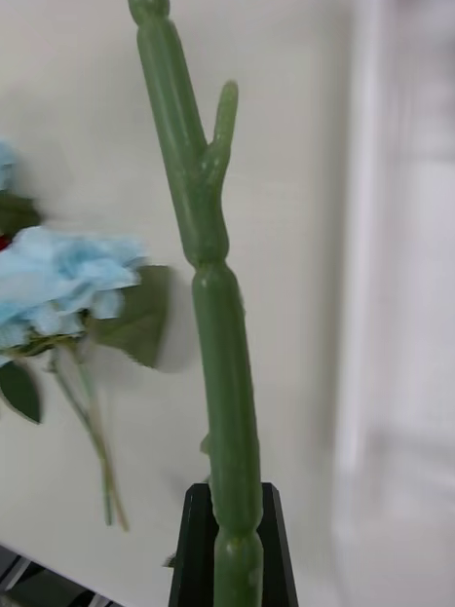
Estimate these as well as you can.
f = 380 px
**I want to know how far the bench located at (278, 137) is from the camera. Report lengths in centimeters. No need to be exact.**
Somewhere near 25 centimeters.

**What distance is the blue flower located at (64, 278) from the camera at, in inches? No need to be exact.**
Looks like 11 inches.

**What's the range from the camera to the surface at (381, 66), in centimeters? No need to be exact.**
Estimated at 22 centimeters.

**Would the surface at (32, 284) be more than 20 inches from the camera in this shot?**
No

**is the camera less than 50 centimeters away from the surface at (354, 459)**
Yes

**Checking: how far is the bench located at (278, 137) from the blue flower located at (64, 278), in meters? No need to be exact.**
approx 0.18 meters

